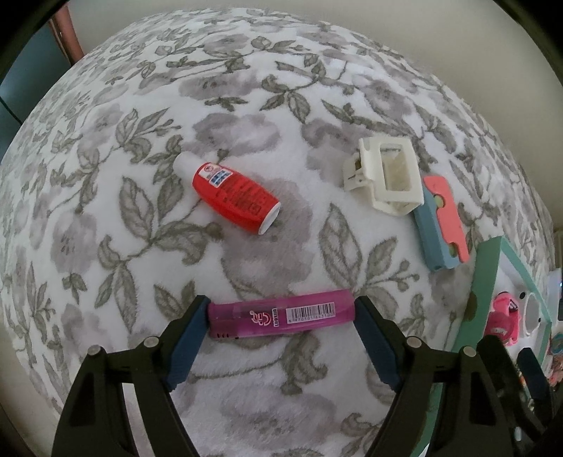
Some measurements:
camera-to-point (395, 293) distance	127 mm
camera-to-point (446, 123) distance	176 mm
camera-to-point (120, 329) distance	107 mm
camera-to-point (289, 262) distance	127 mm
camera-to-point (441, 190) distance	128 mm
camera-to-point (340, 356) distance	115 mm
